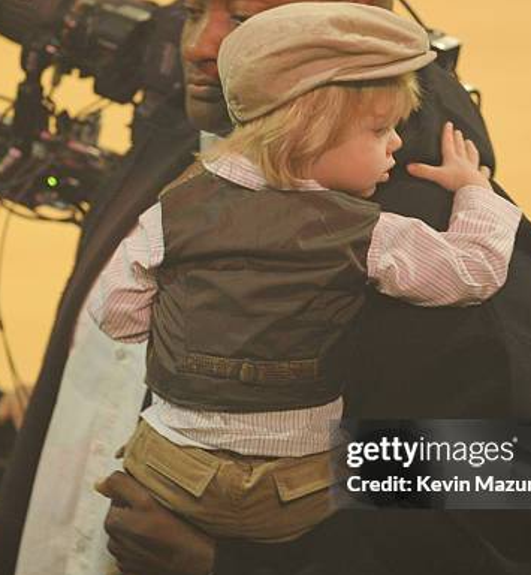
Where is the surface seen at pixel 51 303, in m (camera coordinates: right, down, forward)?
(-0.32, 0.02, 5.25)

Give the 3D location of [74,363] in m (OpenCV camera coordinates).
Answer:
(-0.27, 0.11, 4.97)

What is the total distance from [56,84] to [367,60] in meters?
0.88

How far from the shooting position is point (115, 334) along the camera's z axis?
460 cm

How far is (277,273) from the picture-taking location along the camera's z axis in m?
4.42

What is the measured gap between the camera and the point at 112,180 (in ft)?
16.5

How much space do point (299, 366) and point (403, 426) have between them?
14.3 inches

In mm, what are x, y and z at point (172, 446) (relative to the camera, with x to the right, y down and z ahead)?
(-119, 204, 4558)

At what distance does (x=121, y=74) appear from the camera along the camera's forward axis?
5.02 meters

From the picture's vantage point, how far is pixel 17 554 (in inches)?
203

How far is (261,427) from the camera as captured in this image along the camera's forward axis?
4456 mm

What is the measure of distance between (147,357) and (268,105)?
460mm

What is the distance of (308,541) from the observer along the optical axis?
466 centimetres

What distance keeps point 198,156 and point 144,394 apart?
1.10ft

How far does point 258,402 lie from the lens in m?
4.47

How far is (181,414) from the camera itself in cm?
455

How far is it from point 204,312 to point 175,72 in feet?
1.85

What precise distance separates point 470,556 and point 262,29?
0.86 meters
